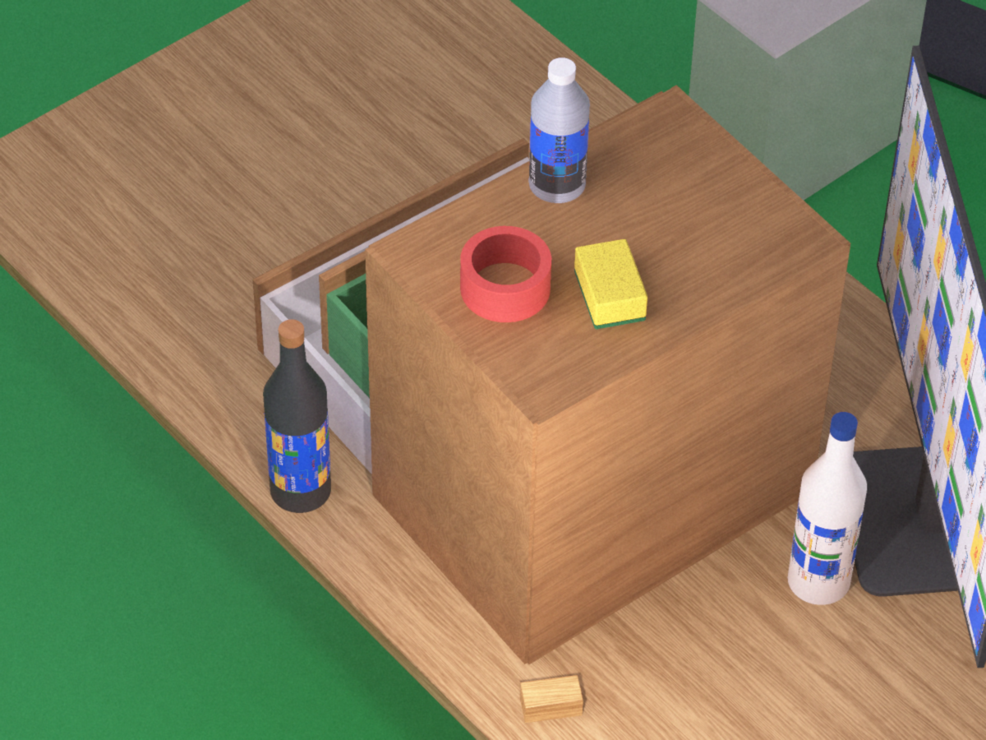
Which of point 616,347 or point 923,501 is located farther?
point 923,501

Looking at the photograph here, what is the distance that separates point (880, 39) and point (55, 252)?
5.440 feet

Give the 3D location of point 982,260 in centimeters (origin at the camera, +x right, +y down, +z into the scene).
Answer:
(83.2, -18.7, 507.5)

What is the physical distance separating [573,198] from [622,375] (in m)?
0.266

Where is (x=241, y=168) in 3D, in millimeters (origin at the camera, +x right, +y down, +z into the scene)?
(-342, -273, 4052)

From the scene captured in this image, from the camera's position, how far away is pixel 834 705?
3.500 metres

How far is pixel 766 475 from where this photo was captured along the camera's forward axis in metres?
3.598

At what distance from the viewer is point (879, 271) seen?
147.99 inches

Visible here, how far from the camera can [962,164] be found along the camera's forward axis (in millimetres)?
5222

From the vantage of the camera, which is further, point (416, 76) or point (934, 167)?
point (416, 76)

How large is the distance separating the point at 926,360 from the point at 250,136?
106.3cm

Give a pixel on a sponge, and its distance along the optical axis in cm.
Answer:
(610, 284), 326.8 cm

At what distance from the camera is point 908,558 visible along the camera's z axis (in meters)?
3.627

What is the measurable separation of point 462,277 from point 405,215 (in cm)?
55.5

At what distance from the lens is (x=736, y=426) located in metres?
3.470

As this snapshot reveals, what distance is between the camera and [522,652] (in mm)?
3521

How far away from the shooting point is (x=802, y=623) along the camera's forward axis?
357.5cm

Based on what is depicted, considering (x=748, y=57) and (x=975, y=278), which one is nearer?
(x=975, y=278)
